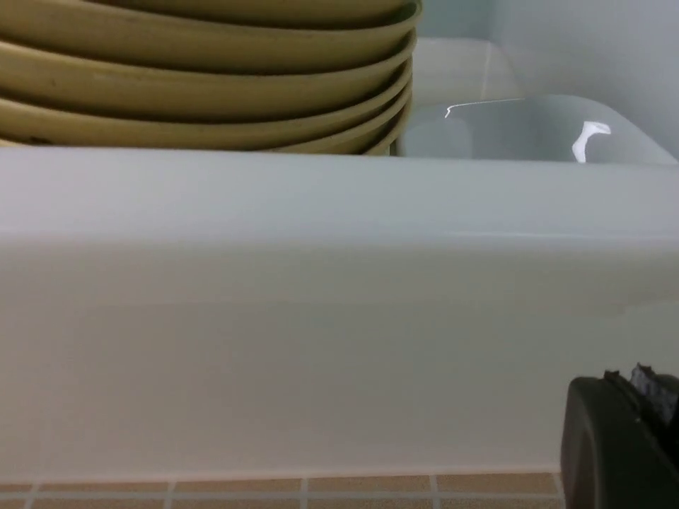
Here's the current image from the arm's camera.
depth to the spot at pixel x=290, y=399:
20.3 cm
the spot at pixel x=61, y=352 to the spot at pixel x=585, y=399 depth separation:
7.1 cm
more distant: the spot at pixel x=213, y=324 or the spot at pixel x=340, y=29:
The spot at pixel x=340, y=29
